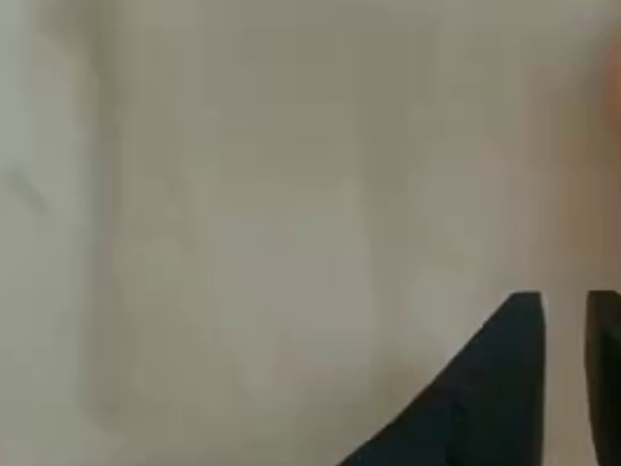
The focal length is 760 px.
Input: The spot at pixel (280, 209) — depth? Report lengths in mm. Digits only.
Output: 154
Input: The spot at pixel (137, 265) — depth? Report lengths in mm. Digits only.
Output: 151
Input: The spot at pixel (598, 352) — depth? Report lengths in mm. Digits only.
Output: 90
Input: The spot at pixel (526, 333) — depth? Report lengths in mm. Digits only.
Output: 86
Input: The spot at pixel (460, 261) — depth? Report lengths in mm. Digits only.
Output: 153
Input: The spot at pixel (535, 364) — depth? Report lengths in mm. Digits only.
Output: 78
